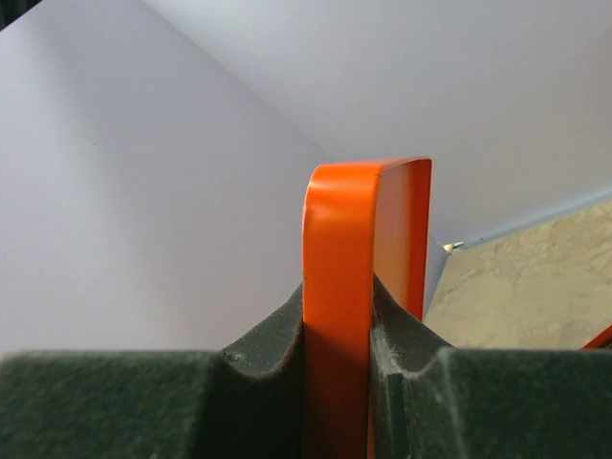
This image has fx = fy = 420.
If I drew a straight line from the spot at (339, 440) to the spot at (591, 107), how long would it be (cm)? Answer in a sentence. distance from the spot at (339, 440) to the spot at (591, 107) is roughly 61.9 centimeters
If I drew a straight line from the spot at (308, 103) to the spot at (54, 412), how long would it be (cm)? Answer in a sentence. distance from the spot at (308, 103) to the spot at (54, 412) is roughly 82.9 centimeters
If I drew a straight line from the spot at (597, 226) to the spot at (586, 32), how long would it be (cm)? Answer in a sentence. distance from the spot at (597, 226) to the spot at (586, 32) is roughly 27.9 centimeters
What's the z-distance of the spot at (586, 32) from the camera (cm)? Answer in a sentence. The depth of the spot at (586, 32) is 47.0 centimeters.
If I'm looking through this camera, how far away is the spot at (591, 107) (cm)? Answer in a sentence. From the lens, the spot at (591, 107) is about 53.2 centimeters away.
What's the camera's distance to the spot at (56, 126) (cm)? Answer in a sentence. From where the picture was taken, the spot at (56, 126) is about 70.3 centimeters away.
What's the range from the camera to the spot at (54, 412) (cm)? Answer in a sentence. In this image, the depth of the spot at (54, 412) is roughly 3.3 centimeters.
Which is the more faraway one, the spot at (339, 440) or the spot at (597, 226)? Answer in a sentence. Between the spot at (339, 440) and the spot at (597, 226), the greater distance from the camera belongs to the spot at (597, 226).
